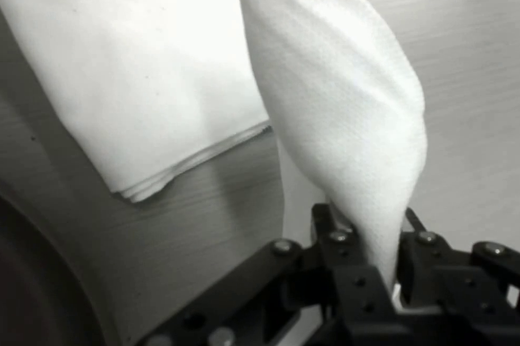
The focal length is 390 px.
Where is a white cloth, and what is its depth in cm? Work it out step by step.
Pixel: (341, 92)
Edges: (281, 143), (422, 115)
Apparent size = sqrt((422 - 281)^2 + (143 - 115)^2) = 144 px
True size: about 5.2 cm
Depth = focal length * true size / apparent size = 390 * 5.2 / 144 = 14.1 cm
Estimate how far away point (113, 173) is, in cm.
21.8
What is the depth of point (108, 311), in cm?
24.4
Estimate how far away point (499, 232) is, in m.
0.344
